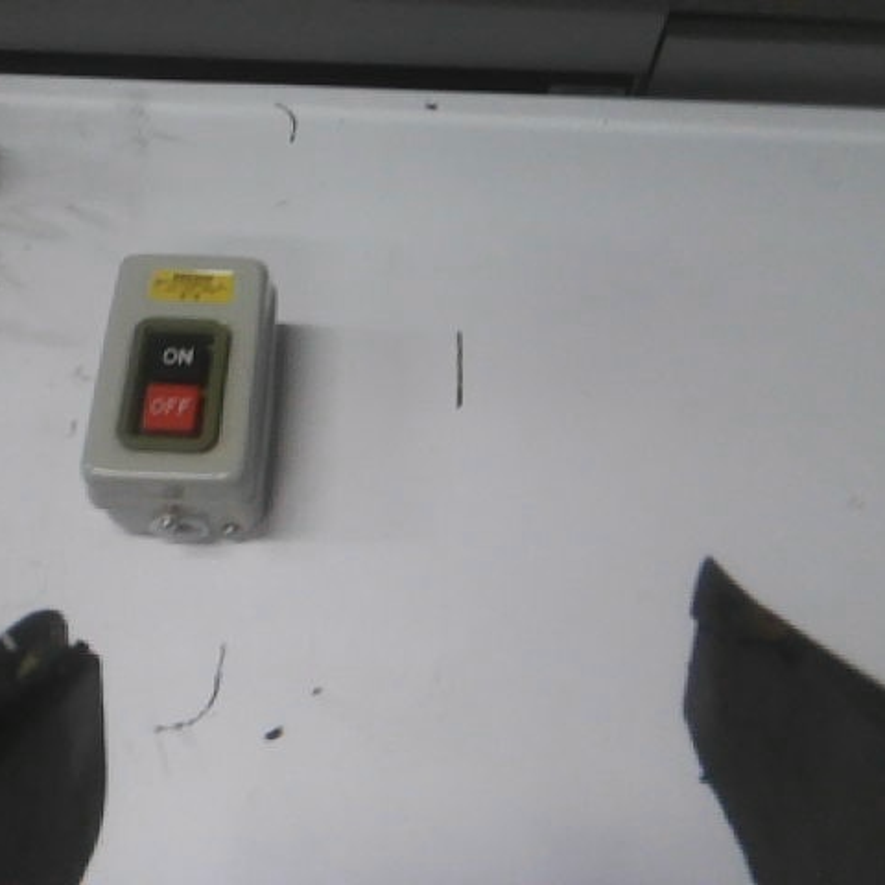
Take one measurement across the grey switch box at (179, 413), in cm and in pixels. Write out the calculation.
Physical size ~ 10.5 cm
Opposite edges: (173, 539), (187, 255)
Size in the image = sqrt((187 - 173)**2 + (539 - 255)**2) = 284 px
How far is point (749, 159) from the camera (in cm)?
43.8
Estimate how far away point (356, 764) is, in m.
0.302
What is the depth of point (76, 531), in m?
0.341
